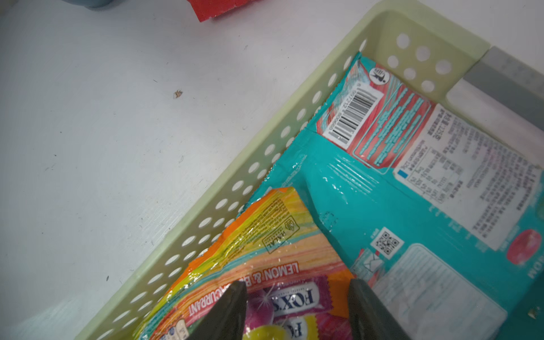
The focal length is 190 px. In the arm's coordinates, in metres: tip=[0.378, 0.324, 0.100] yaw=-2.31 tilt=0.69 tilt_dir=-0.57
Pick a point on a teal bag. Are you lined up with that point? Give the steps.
Teal bag: at (411, 205)
Spot straight below the gripper: (295, 287)
Offset right in the image ≈ 0.066 m
Offset up in the image ≈ 0.039 m
Image right, in the arm's axes = (cos(yaw), sin(yaw)) = (cos(-2.31), sin(-2.31)) = (-0.674, -0.739)
Image up, in the arm's axes = (-sin(yaw), cos(yaw)) = (0.739, -0.674)
Move = offset right · image right + offset up · image up = 0.066 · (-0.674, -0.739) + 0.039 · (0.739, -0.674) = (-0.016, -0.075) m
New position = tip + move = (0.378, 0.324) + (-0.016, -0.075) = (0.362, 0.249) m
Distance to move = √((-0.016)² + (-0.075)²) = 0.077 m
Lined up (within 0.02 m)? 0.077 ≥ 0.02, so no
